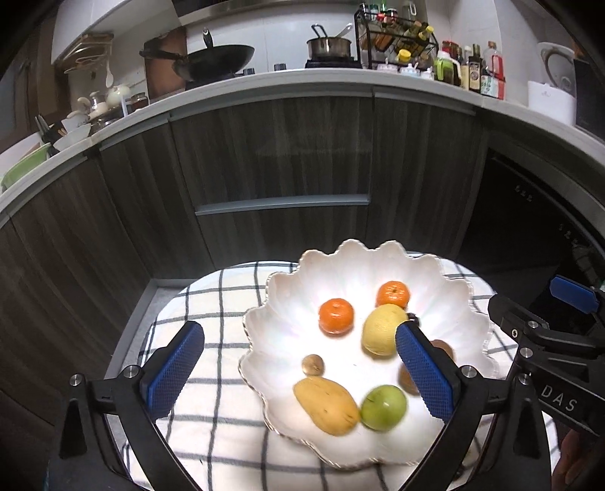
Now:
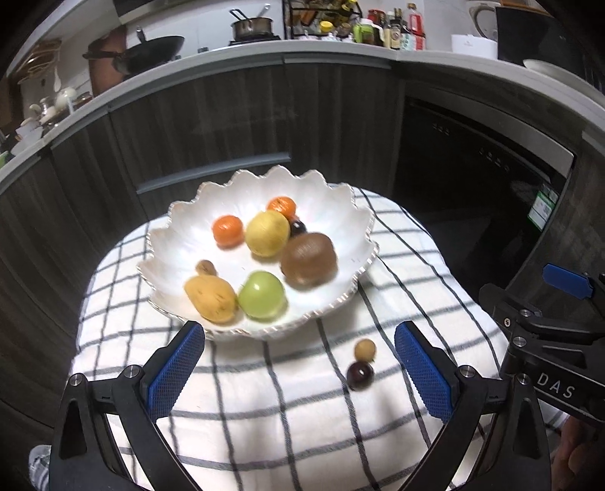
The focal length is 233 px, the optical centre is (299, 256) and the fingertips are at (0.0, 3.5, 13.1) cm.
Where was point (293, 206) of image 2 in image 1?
[408, 295]
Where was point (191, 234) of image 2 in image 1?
[292, 315]
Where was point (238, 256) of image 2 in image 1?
[347, 347]
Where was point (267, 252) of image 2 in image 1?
[385, 352]
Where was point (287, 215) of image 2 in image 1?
[403, 306]
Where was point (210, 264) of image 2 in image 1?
[321, 361]
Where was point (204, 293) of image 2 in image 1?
[331, 411]
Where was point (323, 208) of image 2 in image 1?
[437, 300]
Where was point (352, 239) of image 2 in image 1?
[468, 344]
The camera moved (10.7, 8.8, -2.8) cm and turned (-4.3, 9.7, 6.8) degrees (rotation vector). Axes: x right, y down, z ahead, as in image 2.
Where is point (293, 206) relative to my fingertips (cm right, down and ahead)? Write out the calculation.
Same point in image 1: (408, 295)
Lens distortion: too large to triangulate
Depth by eye ≈ 32.7 cm
Right of the camera ≈ -0.9 cm
Down from the camera ≈ -7.3 cm
From the fingertips = (right, down, depth) - fingertips = (-0.9, -7.3, 32.7) - (0.0, 3.5, 13.1) = (-0.9, -10.8, 19.6) cm
Between the fingers? no
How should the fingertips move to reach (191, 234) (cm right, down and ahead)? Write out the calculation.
Same point in image 1: (292, 315)
Lens distortion: too large to triangulate
Depth by eye ≈ 32.0 cm
Right of the camera ≈ -16.1 cm
Down from the camera ≈ -3.3 cm
From the fingertips = (right, down, depth) - fingertips = (-16.1, -3.3, 32.0) - (0.0, 3.5, 13.1) = (-16.1, -6.8, 18.9) cm
Between the fingers? no
